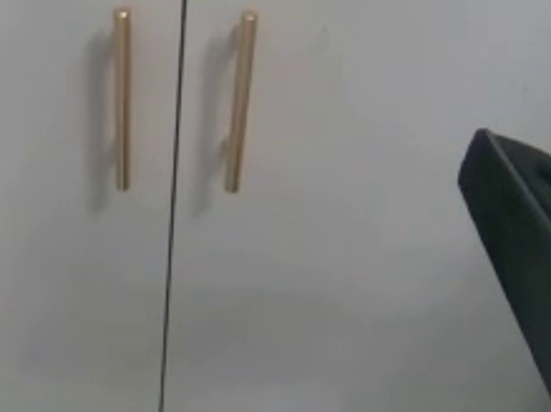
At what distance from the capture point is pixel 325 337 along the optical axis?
79.1cm

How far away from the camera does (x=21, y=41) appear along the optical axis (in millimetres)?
532

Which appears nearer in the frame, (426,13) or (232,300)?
(426,13)

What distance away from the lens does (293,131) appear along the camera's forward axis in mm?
617

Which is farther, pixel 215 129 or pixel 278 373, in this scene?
pixel 278 373

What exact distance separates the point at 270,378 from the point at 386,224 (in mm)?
223

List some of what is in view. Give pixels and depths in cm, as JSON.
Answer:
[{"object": "cabinet doors", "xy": [182, 91], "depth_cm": 57.9}]

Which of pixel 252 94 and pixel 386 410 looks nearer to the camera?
pixel 252 94

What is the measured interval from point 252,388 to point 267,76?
14.74 inches

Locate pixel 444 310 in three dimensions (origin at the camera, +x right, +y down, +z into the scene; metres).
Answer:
(0.146, 0.094, 0.782)

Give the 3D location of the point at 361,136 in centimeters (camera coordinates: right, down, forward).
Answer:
(5.9, -5.1, 63.0)

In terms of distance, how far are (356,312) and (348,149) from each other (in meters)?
0.194

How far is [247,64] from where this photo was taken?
0.546 m

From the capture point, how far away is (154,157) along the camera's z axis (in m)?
0.617

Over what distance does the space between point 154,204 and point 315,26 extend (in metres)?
0.194

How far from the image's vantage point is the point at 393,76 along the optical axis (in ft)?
1.956

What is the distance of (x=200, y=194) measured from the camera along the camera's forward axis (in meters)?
0.649

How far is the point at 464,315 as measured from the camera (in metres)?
0.787
